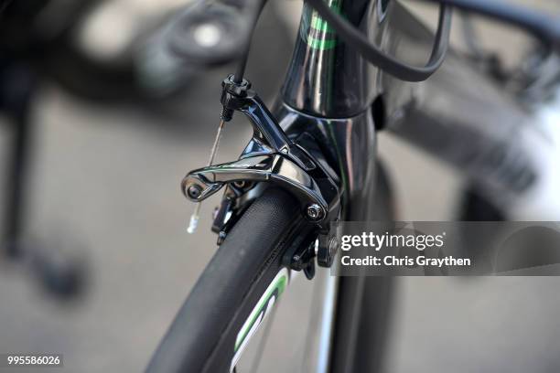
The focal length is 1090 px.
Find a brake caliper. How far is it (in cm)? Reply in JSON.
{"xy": [273, 170], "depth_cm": 46.5}
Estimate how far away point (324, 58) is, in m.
0.487
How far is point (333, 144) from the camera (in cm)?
50.0
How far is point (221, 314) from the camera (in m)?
0.438
